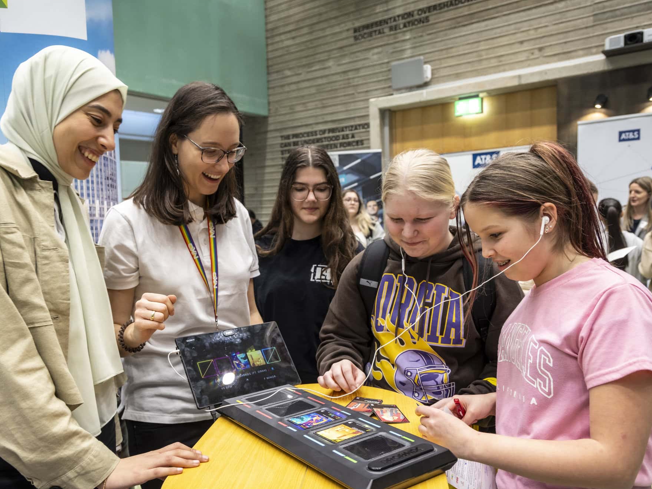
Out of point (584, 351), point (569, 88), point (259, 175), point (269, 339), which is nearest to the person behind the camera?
point (584, 351)

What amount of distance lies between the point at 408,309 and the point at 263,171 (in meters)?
6.85

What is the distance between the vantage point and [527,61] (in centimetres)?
586

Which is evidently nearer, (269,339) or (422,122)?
(269,339)

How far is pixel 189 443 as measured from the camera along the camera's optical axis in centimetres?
149

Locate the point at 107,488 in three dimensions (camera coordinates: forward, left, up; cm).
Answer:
(99, 44, -49)

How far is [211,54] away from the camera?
6.95 m

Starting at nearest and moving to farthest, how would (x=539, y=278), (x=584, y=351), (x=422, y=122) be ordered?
(x=584, y=351) → (x=539, y=278) → (x=422, y=122)

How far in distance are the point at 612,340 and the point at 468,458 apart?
337mm

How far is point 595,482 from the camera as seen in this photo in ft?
2.92

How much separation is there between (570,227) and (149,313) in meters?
1.00

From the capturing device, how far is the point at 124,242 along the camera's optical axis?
4.89 feet

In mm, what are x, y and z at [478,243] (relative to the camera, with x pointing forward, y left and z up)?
(1593, -465, 2)

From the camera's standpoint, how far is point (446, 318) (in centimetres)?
153

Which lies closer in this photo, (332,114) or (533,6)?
(533,6)

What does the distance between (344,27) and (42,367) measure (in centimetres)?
713

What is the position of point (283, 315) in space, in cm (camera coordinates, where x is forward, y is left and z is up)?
(245, 21, -34)

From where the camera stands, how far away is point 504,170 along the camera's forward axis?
1.10m

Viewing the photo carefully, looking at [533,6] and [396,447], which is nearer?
[396,447]

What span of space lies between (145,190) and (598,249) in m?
1.26

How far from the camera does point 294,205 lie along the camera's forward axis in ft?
8.18

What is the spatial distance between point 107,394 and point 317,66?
6.91 metres

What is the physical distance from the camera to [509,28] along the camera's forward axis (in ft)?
19.5
